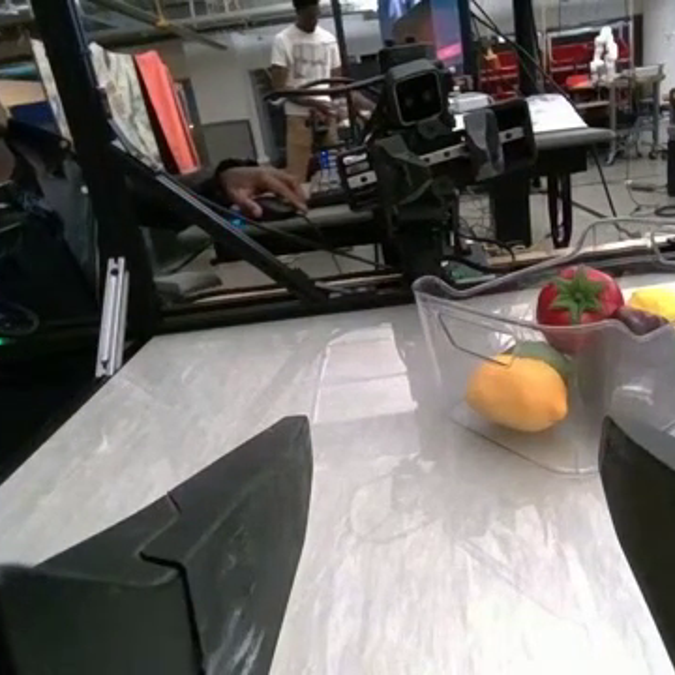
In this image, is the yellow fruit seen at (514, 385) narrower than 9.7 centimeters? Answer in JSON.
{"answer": true}
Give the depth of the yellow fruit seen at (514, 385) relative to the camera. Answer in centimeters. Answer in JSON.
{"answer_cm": 40.7}
